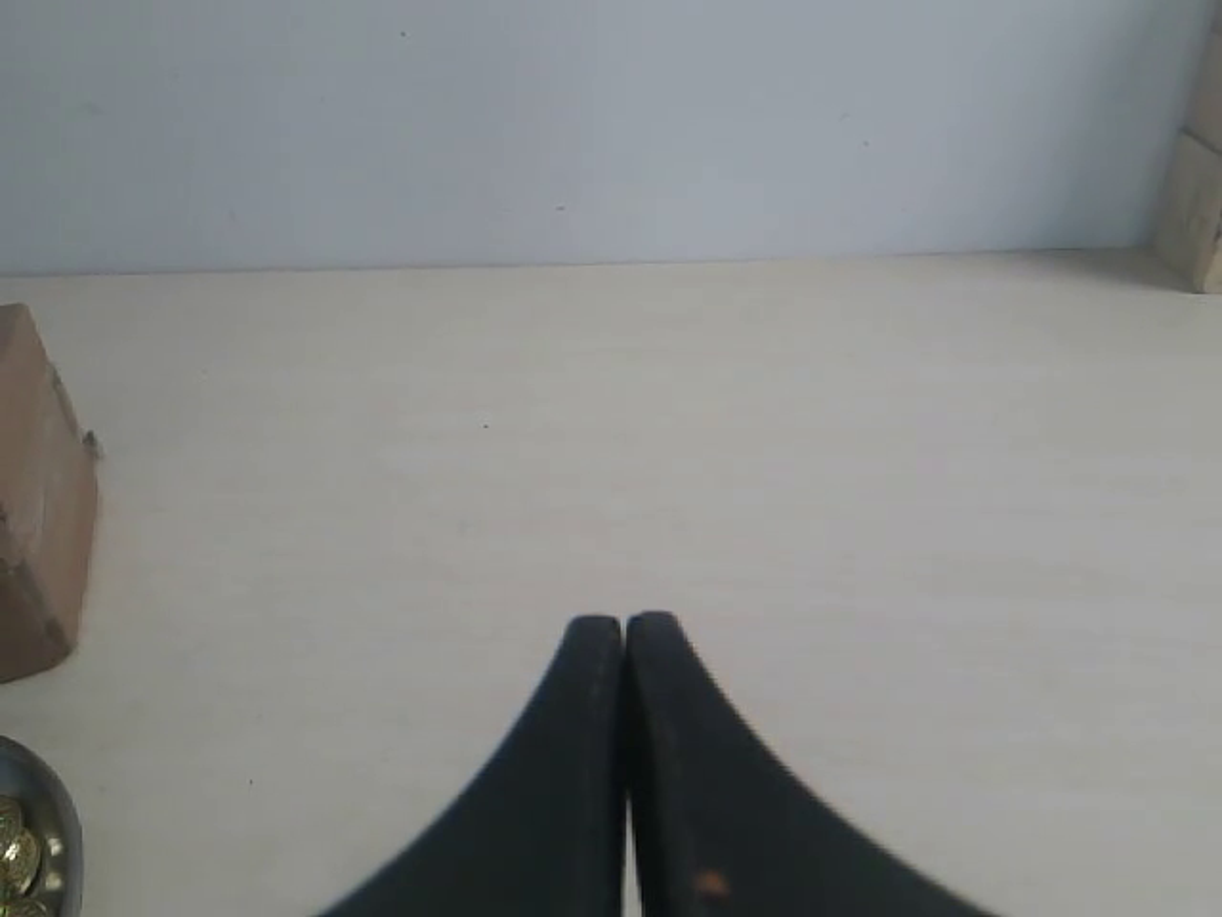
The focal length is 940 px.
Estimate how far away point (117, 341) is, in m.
0.611
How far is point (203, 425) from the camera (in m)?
0.523
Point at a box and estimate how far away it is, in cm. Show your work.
Location: (48, 482)
Endpoints: (48, 362), (48, 667)
Apparent span = 667 - 362 = 305 px
Actual span ≈ 13.5 cm
Distance from the camera = focal length · actual span / apparent span = 940 · 13.5 / 305 = 41.6 cm
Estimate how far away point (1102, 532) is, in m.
0.412
